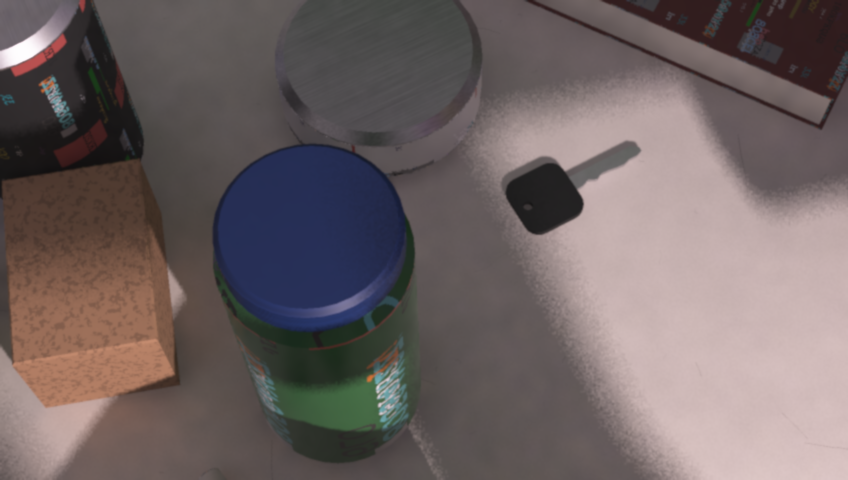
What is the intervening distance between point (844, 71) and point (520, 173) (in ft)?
0.46

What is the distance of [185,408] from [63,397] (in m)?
0.05

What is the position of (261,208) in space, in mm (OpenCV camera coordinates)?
(-48, -9, 421)

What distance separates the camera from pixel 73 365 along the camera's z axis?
1.693ft

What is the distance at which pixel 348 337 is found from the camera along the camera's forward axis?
0.42 meters

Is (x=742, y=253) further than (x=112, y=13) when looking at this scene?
No

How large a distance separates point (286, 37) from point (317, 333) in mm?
194

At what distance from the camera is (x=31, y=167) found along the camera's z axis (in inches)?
21.18

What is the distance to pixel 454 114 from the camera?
56.7 centimetres

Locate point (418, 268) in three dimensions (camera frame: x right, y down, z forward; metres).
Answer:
(-0.002, 0.012, 0.573)

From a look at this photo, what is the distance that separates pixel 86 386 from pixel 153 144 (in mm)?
115

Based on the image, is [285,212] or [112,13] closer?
[285,212]

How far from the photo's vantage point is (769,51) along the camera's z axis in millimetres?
586

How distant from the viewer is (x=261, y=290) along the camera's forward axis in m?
0.41

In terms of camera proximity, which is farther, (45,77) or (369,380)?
(45,77)

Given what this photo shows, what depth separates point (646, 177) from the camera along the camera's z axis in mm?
590

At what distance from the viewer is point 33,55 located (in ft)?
1.57

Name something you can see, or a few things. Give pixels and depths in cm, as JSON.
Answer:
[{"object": "key", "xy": [557, 191], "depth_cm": 58.4}, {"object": "jar", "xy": [322, 298], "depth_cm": 40.9}]
